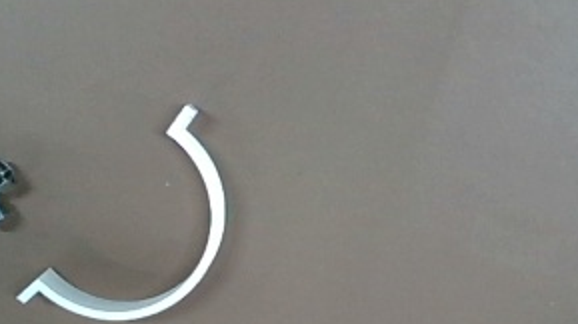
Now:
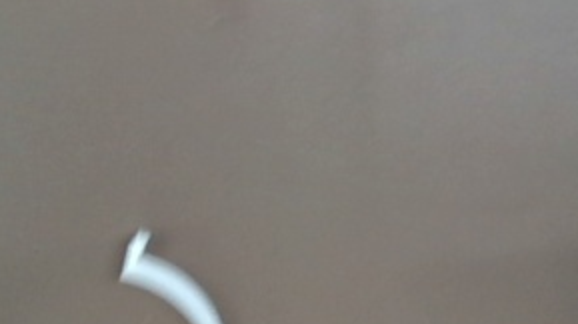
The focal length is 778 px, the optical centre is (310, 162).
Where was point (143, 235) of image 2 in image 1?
[194, 108]
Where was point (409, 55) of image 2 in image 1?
[491, 51]
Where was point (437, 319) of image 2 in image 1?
[417, 295]
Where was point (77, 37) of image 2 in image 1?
out of view
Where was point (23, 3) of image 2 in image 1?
out of view
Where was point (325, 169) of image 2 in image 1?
[373, 120]
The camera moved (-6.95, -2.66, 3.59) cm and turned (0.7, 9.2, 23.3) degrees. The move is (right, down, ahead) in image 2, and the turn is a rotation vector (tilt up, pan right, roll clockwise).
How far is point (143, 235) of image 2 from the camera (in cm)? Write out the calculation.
In image 1: (194, 108)
Lens distortion: small
Without the rotation = (194, 108) rotated by (-0.7, -9.2, -23.3) degrees = (55, 193)
Parallax in x = 55 - 143 = -88 px
Pixels from centre = 55 - 310 = -255 px
Depth = (focal length × move right - pixels from centre × move ahead) / parallax = (778 × (-6.95) - (-255) × 3.59) / (-88) = (-5407.1 - (-915.45)) / (-88) = -4491.65 / (-88) = 51.0 cm
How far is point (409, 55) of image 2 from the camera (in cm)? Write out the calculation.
In image 1: (491, 51)
Lens distortion: small
Without the rotation = (491, 51) rotated by (-0.7, -9.2, -23.3) degrees = (311, 26)
Parallax in x = 311 - 409 = -98 px
Pixels from centre = 311 - 310 = 1 px
Depth = (focal length × move right - pixels from centre × move ahead) / parallax = (778 × (-6.95) - 1 × 3.59) / (-98) = (-5407.1 - 3.59) / (-98) = -5410.69 / (-98) = 55.2 cm
